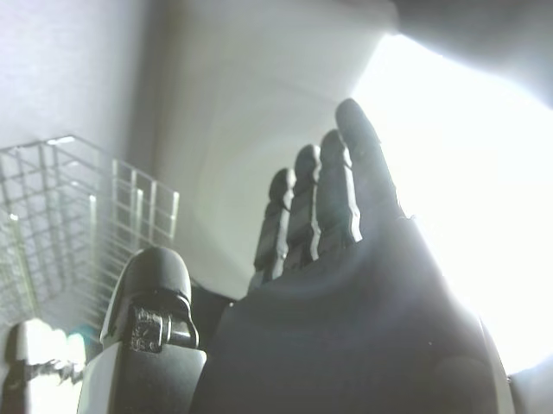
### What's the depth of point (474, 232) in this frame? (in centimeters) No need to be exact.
46

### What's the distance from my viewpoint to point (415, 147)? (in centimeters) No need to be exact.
41

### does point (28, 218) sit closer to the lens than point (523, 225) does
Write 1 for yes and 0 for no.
1

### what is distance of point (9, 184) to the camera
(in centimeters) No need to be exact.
27

